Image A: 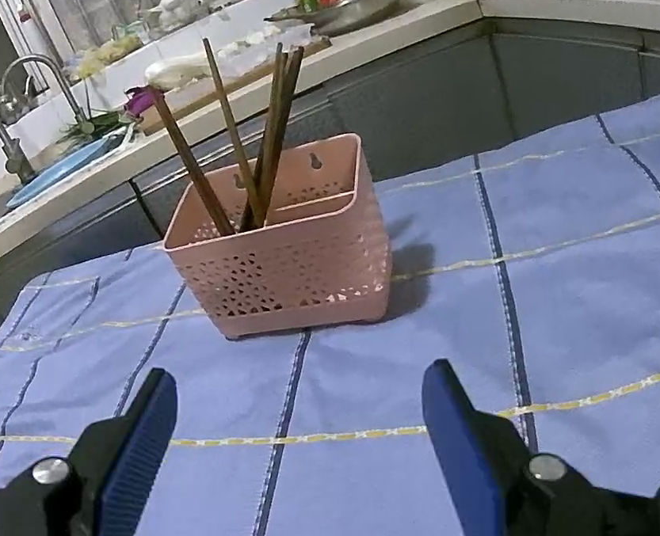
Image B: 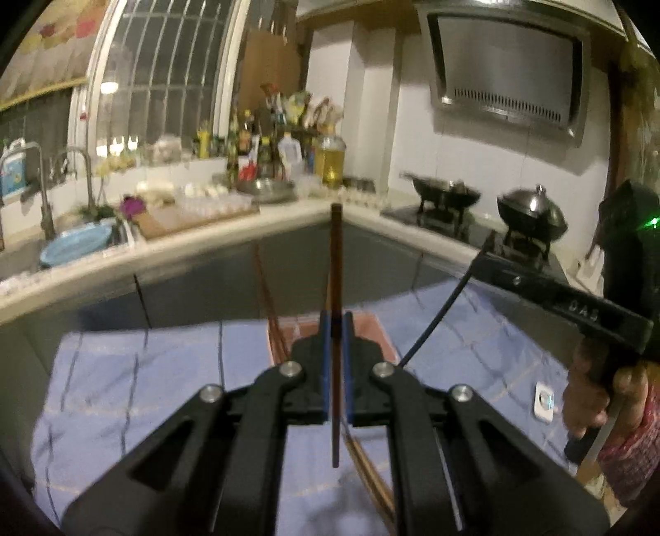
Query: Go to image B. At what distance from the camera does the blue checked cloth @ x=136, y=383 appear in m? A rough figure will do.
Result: 0.28 meters
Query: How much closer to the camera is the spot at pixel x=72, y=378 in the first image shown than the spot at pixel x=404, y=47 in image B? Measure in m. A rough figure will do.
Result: 0.57 meters
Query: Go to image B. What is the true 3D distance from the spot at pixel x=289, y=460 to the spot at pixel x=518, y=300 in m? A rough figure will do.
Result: 0.80 meters
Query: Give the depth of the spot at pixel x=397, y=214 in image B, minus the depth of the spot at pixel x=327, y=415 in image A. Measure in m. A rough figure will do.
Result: 0.63 meters
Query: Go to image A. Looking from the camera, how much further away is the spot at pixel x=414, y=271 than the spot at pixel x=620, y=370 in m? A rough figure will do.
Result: 0.15 meters
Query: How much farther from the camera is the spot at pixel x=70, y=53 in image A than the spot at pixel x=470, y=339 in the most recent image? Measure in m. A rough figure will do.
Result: 0.69 meters
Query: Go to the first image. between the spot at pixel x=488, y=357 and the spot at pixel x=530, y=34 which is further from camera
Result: the spot at pixel x=530, y=34
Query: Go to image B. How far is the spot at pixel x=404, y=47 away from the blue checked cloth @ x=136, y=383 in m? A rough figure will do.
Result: 1.73 meters
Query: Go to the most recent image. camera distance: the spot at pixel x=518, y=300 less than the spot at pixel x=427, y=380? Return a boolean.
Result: false
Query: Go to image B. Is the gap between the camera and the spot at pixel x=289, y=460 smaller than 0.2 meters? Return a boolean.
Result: false
